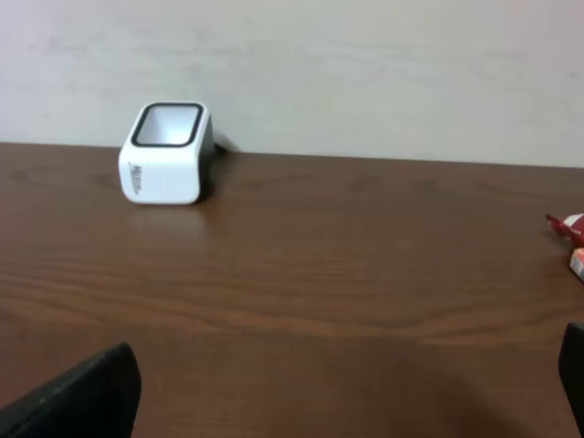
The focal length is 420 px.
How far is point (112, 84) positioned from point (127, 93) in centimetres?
2.3

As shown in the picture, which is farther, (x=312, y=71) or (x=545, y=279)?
(x=312, y=71)

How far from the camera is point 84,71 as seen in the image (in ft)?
1.979

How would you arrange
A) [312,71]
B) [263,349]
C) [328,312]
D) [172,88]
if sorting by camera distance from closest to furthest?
[263,349] < [328,312] < [312,71] < [172,88]

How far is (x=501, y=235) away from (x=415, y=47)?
260 millimetres

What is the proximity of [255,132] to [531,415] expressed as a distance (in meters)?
0.481

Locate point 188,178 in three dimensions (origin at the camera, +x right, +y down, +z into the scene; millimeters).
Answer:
(-112, -45, 476)

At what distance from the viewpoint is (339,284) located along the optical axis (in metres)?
0.375

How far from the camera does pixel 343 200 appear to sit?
0.507m

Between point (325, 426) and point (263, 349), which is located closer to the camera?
point (325, 426)

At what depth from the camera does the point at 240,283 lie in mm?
383

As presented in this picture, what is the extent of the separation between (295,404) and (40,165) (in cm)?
51.5

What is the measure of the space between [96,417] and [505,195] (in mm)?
528

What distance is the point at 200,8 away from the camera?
53.6cm

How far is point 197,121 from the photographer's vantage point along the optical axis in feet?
1.676

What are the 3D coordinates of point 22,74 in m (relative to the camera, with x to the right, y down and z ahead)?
(-0.371, -0.200, 0.620)

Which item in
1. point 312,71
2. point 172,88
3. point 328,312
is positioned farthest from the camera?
point 172,88

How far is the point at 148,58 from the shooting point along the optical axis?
1.902 feet

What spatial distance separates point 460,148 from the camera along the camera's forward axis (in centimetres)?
57.7

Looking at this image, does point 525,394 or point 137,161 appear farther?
point 137,161

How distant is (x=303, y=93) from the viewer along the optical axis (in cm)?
57.2

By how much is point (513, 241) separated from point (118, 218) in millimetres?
428

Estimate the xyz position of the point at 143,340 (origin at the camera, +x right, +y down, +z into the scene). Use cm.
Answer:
(-11.1, 9.2, 33.0)
